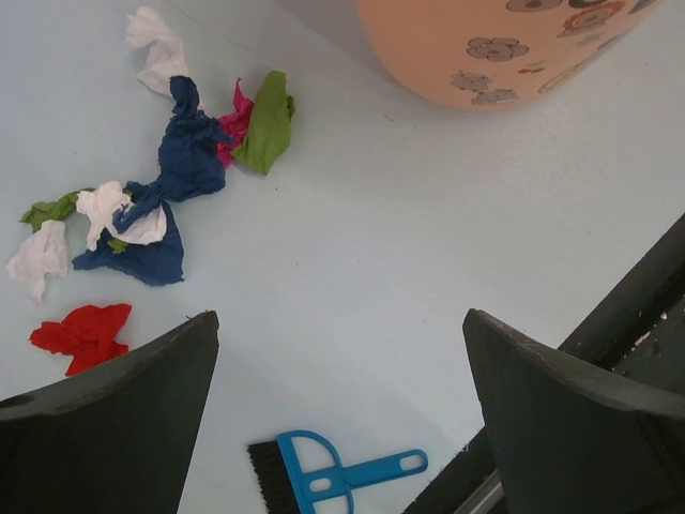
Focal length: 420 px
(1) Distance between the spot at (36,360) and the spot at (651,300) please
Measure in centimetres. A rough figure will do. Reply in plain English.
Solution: ~57cm
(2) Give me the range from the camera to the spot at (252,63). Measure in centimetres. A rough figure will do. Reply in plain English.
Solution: Its depth is about 38cm.
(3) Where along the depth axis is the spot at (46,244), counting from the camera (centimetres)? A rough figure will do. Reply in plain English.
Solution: 39cm from the camera.
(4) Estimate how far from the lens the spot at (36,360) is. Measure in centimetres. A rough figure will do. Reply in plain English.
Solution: Approximately 42cm.
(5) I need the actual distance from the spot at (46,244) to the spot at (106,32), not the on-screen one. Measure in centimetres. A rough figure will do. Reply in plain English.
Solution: It's about 21cm.
